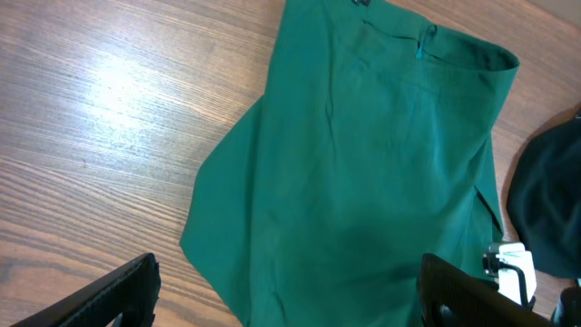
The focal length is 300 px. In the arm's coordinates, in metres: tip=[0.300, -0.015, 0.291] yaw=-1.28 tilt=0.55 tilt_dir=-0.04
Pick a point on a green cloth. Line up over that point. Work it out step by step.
Green cloth: at (346, 186)
Where the gripper would land: (244, 203)
Gap right in the picture ~ 0.139 m
Gap up in the picture ~ 0.023 m
Picture right, in the arm's axes = (cos(yaw), sin(yaw)) = (cos(-1.28), sin(-1.28)) = (0.287, -0.958)
Picture up, in the arm's axes = (-sin(yaw), cos(yaw)) = (0.958, 0.287)
Move = gap right * picture right + gap up * picture up = 0.139 * (0.287, -0.958) + 0.023 * (0.958, 0.287) = (0.062, -0.127) m
New position = tip + move = (0.300, -0.015) + (0.062, -0.127) = (0.362, -0.142) m
Length of the move = sqrt(0.062**2 + (-0.127)**2) = 0.141 m
Lined up before moving (within 0.02 m)? 0.141 >= 0.02, so no
